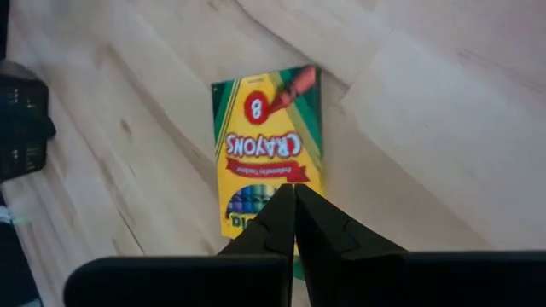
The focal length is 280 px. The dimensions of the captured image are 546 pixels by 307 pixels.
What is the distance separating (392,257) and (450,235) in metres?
0.096

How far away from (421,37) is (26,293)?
725 millimetres

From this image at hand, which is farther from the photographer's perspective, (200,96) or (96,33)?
(96,33)

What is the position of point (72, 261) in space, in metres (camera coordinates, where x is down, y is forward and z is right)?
(0.150, 0.381, -0.275)

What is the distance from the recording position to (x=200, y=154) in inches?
7.85

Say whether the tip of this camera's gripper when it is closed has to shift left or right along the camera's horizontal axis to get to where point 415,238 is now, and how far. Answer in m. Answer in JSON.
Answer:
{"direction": "right", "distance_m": 0.052}

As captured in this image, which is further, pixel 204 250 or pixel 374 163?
pixel 204 250

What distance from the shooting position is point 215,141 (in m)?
0.173

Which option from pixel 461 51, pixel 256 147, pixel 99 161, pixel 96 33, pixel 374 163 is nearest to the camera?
pixel 461 51

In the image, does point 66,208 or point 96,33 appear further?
point 66,208

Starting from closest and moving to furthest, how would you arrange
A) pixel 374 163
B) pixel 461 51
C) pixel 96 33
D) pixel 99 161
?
pixel 461 51, pixel 374 163, pixel 96 33, pixel 99 161

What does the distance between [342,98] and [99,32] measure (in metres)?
0.261

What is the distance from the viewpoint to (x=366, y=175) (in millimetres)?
131

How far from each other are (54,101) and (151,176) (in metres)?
0.236

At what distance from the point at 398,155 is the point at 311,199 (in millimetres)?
55

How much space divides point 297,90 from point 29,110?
0.393 metres

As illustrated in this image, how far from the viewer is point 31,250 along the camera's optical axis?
505 mm

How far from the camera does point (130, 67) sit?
24.3cm

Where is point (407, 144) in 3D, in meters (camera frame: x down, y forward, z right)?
(-0.004, 0.119, 0.058)

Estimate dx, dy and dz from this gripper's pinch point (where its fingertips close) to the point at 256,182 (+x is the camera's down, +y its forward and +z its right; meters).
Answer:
(-0.002, 0.047, -0.019)

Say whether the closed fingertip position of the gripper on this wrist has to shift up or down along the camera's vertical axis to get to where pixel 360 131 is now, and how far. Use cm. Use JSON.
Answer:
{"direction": "up", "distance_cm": 2.8}

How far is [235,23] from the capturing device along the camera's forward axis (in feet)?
0.552

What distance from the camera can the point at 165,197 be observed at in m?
0.230

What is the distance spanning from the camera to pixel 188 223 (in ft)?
0.707

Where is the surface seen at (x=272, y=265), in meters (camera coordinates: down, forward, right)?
(0.014, 0.035, 0.000)

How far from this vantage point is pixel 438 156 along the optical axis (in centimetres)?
11.3

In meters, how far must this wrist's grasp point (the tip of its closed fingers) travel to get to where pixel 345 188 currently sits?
0.039
